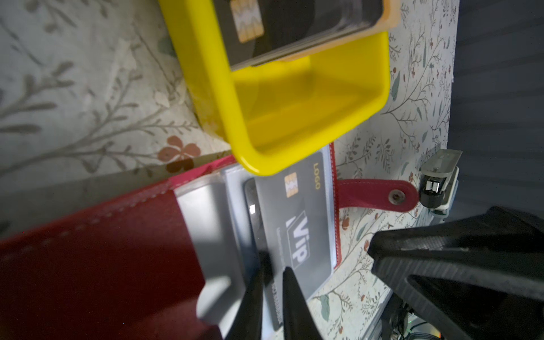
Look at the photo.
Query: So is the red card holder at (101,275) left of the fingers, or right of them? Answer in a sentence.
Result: The red card holder lies to the gripper's left.
